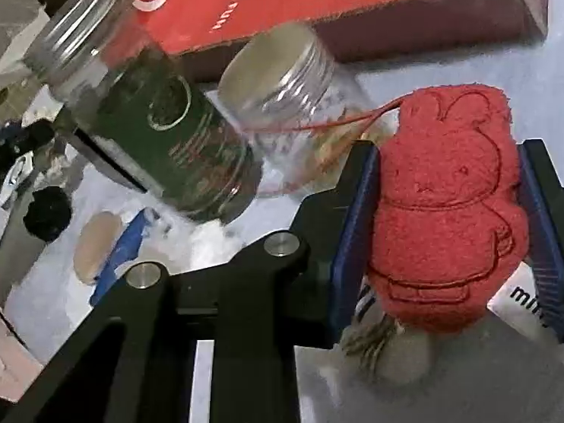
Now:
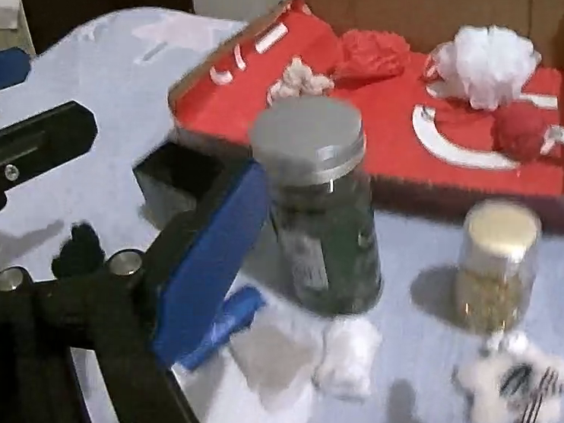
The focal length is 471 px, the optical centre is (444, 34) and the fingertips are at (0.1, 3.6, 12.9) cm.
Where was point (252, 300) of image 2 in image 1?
[140, 226]
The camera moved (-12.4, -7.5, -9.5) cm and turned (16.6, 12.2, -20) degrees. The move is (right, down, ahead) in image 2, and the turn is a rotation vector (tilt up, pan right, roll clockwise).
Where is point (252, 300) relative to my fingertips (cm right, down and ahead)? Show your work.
In image 1: (140, 226)
Lens distortion: too large to triangulate
Estimated depth: about 22.9 cm
Right of the camera: about -11.3 cm
Down from the camera: about 15.7 cm
From the fingertips = (right, down, depth) - fingertips = (-11.3, 15.7, 22.9) - (0.1, 3.6, 12.9) = (-11.4, 12.1, 10.0) cm
Between the fingers? no
